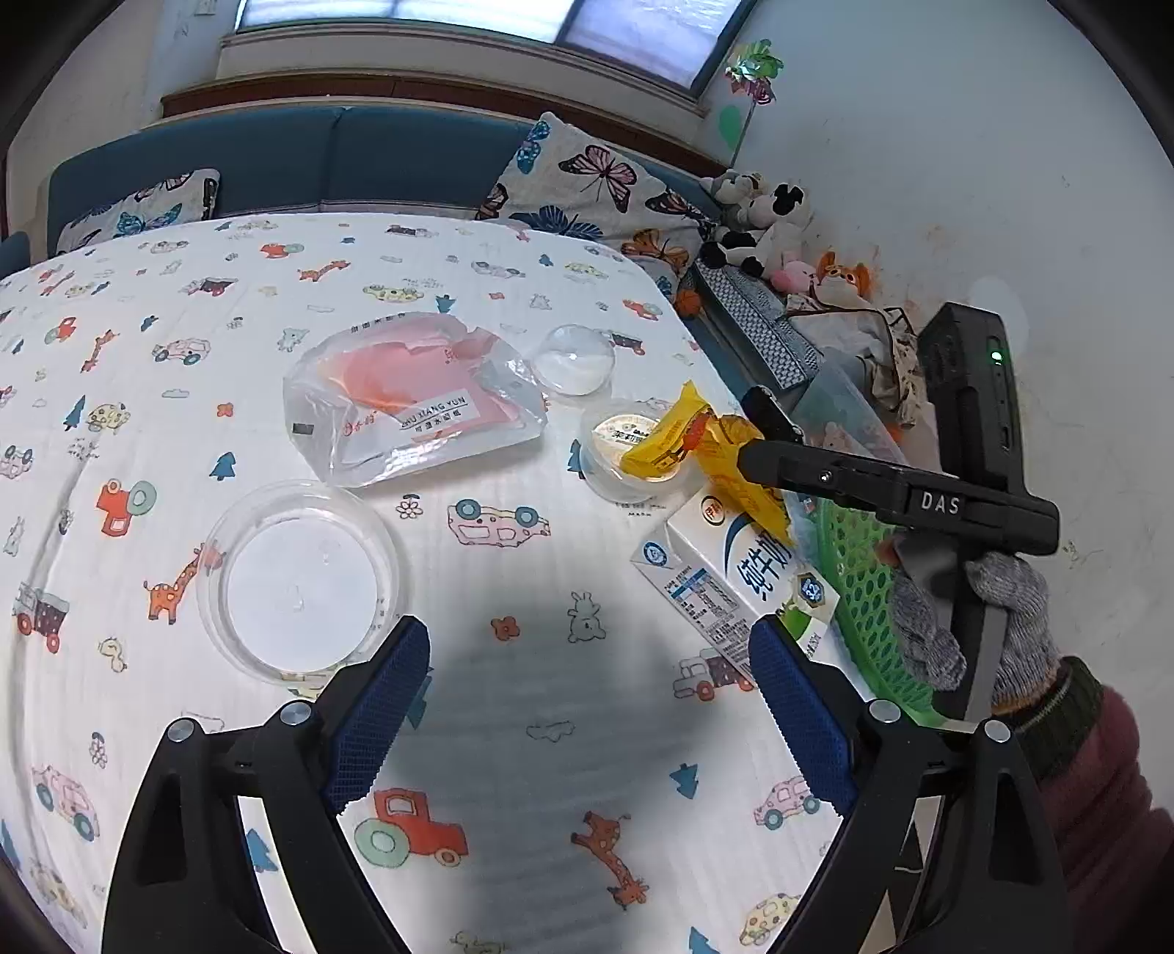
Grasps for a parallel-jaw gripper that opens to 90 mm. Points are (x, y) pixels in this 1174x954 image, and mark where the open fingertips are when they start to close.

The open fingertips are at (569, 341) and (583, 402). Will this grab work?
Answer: Yes

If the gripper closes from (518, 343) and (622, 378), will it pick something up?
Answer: Yes

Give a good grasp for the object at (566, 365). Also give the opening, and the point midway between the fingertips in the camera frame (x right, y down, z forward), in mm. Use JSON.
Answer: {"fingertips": [[521, 348], [619, 390]], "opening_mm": 76, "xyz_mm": [-11, -93, 314]}

